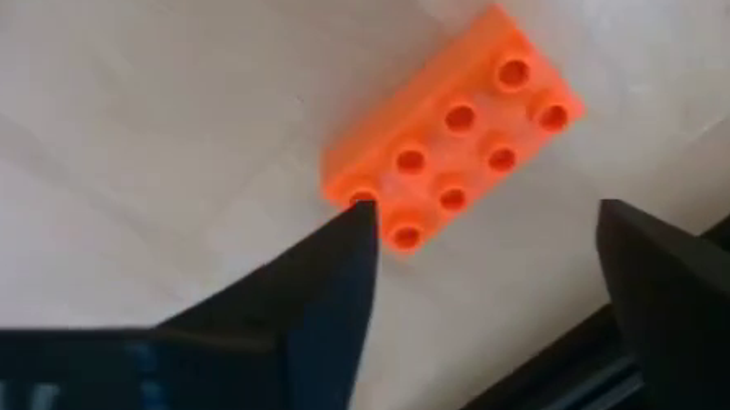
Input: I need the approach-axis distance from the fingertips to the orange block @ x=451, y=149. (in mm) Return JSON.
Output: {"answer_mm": 35}
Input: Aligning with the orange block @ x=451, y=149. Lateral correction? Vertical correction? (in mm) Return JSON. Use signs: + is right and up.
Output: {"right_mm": -7, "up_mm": 1}
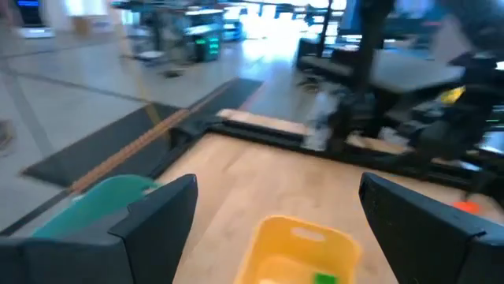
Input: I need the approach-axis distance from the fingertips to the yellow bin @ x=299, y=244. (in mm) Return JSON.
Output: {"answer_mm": 214}
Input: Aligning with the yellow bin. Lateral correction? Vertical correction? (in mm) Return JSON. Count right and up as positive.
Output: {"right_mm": 58, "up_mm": -219}
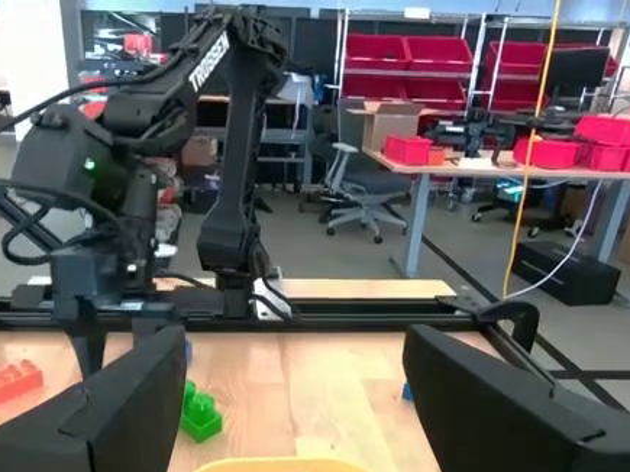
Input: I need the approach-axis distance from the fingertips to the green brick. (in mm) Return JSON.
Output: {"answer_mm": 287}
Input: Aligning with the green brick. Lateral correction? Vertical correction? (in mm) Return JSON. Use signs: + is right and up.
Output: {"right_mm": -60, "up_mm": -249}
